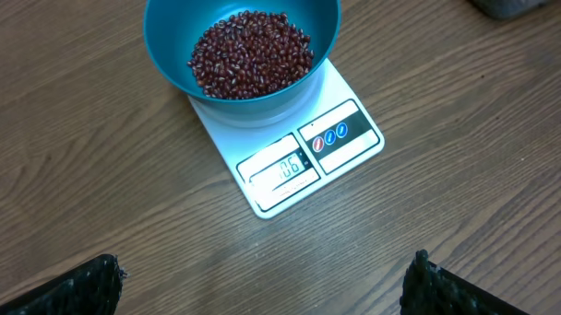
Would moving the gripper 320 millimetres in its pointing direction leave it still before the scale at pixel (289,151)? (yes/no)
no
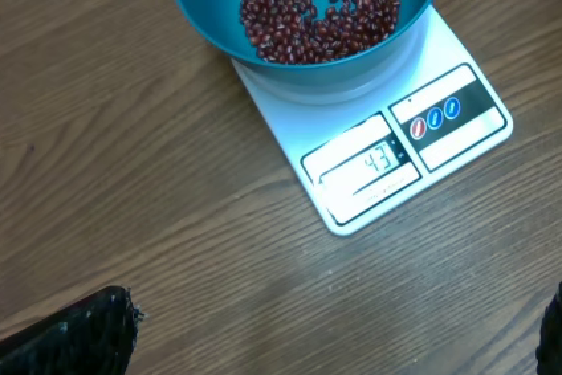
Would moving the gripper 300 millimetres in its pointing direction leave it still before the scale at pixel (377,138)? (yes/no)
no
